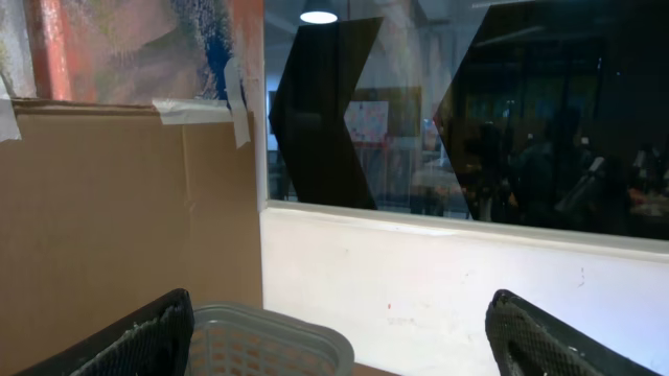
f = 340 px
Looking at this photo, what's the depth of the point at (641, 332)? 60 cm
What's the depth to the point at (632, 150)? 60 cm
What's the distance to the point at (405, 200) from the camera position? 77 cm
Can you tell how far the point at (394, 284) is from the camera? 76 cm
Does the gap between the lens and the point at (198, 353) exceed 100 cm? No
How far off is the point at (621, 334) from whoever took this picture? 61 cm
